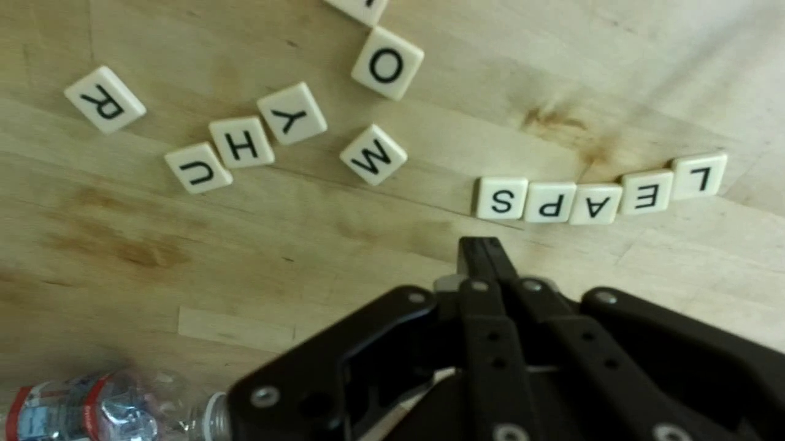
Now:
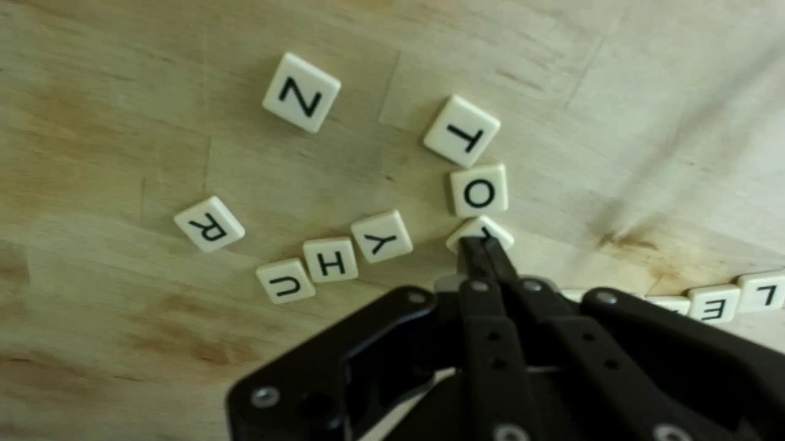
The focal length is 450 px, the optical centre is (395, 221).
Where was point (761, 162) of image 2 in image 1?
[691, 20]
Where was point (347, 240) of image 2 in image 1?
[254, 118]
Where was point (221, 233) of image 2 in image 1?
[117, 109]
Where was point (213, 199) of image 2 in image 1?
[104, 70]
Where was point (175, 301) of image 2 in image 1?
[87, 193]
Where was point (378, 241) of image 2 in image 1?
[287, 118]
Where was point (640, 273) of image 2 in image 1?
[569, 157]
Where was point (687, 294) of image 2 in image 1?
[619, 180]
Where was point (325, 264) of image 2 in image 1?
[235, 147]
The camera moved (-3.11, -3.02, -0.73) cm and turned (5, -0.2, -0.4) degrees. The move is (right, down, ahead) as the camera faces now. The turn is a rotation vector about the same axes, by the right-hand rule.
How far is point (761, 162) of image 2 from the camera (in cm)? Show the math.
Match in image 1: (691, 20)
Lens distortion: small
Without the rotation = (691, 20) rotated by (-5, 0.2, 0.4) degrees = (684, 67)
Parallax in y = 67 - 162 = -95 px
Pixels from centre = 67 - 221 = -154 px
Depth = (focal length * move down - pixels from centre * move ahead) / parallax = (450 * (-3.02) - (-154) * (-0.73)) / (-95) = (-1359 - 112.42) / (-95) = -1471.42 / (-95) = 15.5 cm
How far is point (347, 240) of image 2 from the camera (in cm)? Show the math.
Match in image 1: (254, 118)
Lens distortion: small
Without the rotation = (254, 118) rotated by (-5, 0.2, 0.4) degrees = (259, 158)
Parallax in x = 259 - 347 = -88 px
Pixels from centre = 259 - 395 = -136 px
Depth = (focal length * move right - pixels from centre * move ahead) / parallax = (450 * (-3.11) - (-136) * (-0.73)) / (-88) = (-1399.5 - 99.28) / (-88) = -1498.78 / (-88) = 17.0 cm
